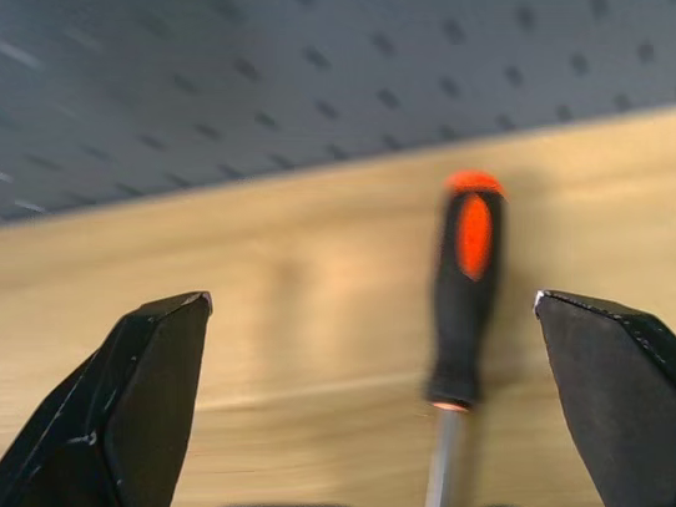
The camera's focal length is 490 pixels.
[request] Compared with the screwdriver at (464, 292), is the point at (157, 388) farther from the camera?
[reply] No.
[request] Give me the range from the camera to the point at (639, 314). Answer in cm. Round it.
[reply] 8 cm.
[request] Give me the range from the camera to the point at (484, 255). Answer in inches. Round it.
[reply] 7 in.
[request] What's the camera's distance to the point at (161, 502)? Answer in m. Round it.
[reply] 0.07 m.
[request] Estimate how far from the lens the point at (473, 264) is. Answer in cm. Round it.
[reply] 18 cm.
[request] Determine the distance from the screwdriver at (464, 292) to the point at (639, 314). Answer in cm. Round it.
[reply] 10 cm.
